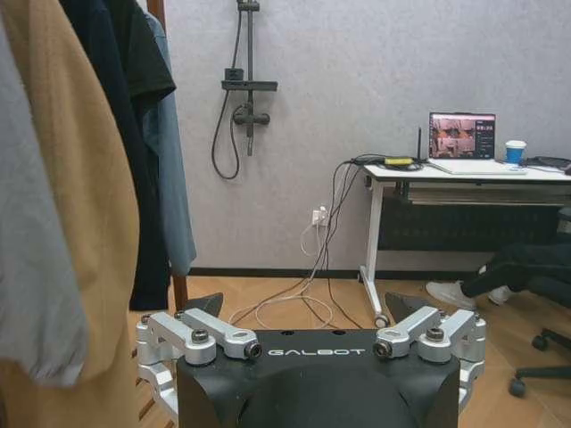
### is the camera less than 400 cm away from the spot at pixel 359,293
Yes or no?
Yes

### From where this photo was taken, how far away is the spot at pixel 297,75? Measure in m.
1.611 m

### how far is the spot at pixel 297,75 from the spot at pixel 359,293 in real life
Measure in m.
1.213 m

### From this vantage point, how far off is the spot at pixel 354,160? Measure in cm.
155.2 cm

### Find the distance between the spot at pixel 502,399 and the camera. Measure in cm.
114.4 cm

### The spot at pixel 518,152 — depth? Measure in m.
1.560 m

